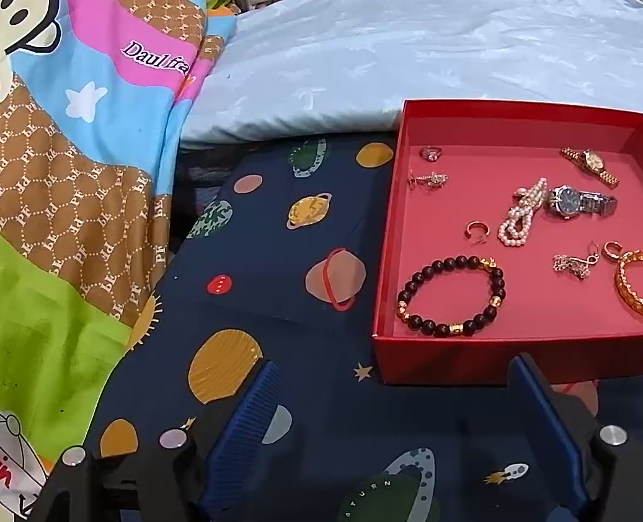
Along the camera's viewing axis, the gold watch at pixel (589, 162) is 0.26 meters out.
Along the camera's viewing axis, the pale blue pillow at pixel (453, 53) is 0.41 meters out.
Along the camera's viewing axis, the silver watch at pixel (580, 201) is 0.24 meters out.
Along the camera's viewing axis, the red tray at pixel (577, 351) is 0.14 meters out.
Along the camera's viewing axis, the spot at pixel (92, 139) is 0.36 meters out.
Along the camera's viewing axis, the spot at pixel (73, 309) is 0.28 meters out.
